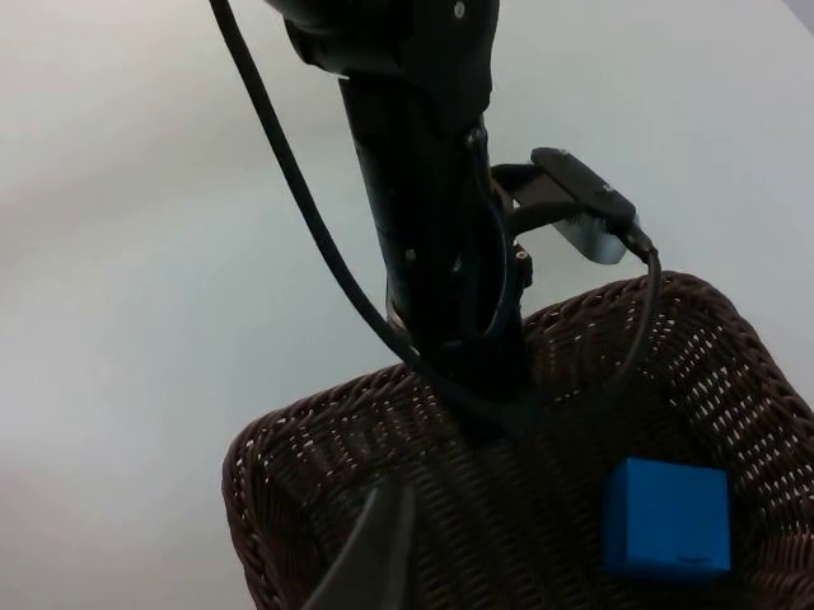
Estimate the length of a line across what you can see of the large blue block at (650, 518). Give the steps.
True span ≈ 6.3 cm
Endpoints: (603, 514), (730, 526)
Span in pixels = sqrt((730 - 603)^2 + (526 - 514)^2) = 128 px
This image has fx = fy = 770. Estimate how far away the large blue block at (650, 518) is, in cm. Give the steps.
Distance from the camera = focal length * true span / span in pixels = 770 * 6.3 / 128 = 37.9 cm
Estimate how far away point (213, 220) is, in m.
0.531
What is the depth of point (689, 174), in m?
0.563
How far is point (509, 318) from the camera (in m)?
0.336
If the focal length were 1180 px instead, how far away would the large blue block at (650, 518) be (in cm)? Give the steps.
Distance from the camera = focal length * true span / span in pixels = 1180 * 6.3 / 128 = 58.1 cm
